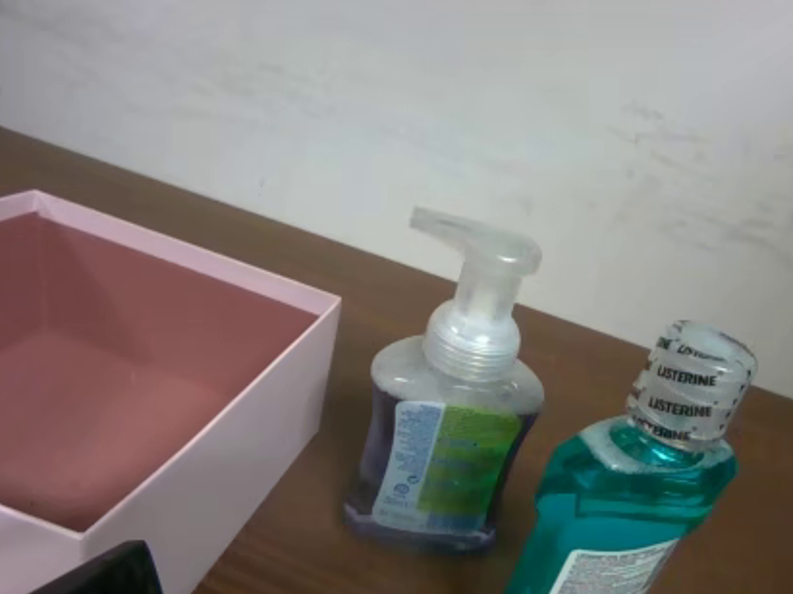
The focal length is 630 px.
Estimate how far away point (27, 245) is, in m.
0.358
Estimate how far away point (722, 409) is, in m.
0.190
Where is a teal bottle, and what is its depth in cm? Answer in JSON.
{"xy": [639, 475], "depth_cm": 19.8}
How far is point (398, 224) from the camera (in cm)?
63.7
